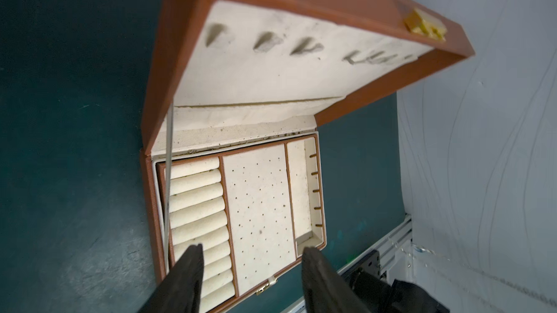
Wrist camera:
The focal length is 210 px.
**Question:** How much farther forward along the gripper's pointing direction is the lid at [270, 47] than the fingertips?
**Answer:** 5.1 centimeters

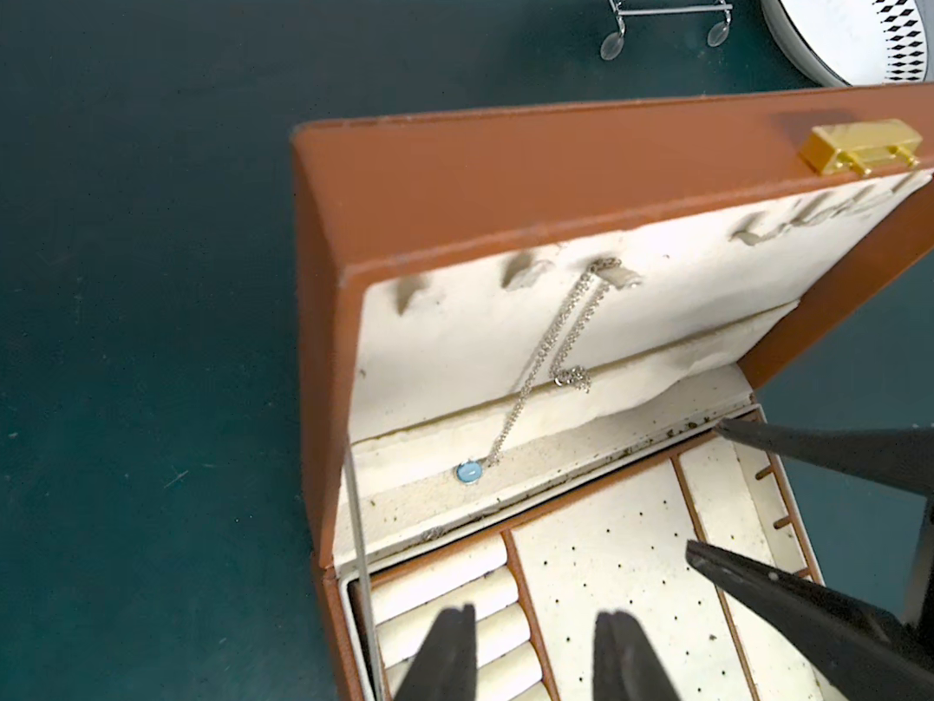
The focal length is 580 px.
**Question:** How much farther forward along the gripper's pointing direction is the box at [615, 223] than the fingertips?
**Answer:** 3.3 centimeters

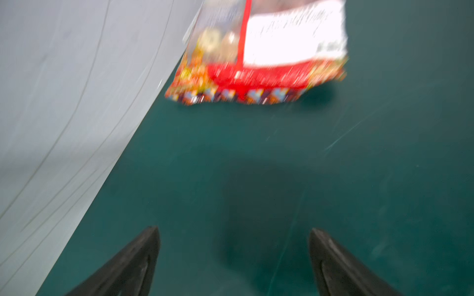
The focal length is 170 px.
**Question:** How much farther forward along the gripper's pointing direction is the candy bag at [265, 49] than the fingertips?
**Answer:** 12.9 centimeters

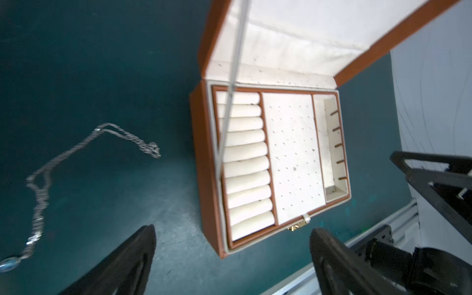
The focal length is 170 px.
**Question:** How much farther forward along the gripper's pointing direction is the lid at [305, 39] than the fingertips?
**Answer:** 14.5 centimeters

